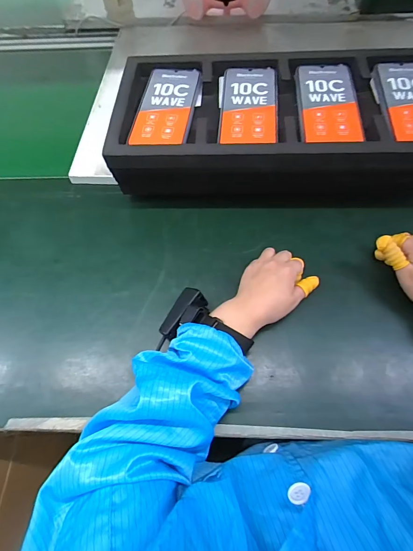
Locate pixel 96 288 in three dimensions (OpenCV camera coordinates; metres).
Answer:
(-0.162, 0.019, 0.461)

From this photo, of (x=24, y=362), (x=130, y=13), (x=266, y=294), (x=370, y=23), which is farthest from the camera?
(x=130, y=13)

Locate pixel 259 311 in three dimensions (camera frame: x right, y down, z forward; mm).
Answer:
(63, 43, 373)

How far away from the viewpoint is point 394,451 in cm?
29.8

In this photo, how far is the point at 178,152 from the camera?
1.270ft

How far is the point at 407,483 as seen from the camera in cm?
26.2

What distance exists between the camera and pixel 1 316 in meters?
0.447

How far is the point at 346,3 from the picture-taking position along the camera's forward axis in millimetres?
716

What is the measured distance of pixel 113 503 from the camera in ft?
0.849

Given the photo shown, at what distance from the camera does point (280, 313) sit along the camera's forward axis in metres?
0.383

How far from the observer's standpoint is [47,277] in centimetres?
47.1

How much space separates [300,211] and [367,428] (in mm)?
310

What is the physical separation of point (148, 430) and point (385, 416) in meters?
0.276

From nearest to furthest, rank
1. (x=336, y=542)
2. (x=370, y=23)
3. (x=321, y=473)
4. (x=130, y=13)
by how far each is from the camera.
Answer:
(x=336, y=542) < (x=321, y=473) < (x=370, y=23) < (x=130, y=13)

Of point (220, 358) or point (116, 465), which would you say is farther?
point (220, 358)

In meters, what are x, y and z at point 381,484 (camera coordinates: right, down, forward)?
(0.147, 0.175, 0.263)

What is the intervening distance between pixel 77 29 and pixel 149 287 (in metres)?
0.714

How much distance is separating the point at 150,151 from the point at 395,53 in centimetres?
38.9

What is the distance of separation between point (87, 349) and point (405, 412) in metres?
0.403

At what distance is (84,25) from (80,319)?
2.405 ft

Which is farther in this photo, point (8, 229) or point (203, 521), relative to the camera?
point (8, 229)

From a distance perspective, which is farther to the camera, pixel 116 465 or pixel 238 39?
pixel 238 39

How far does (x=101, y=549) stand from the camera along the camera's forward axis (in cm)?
22.6
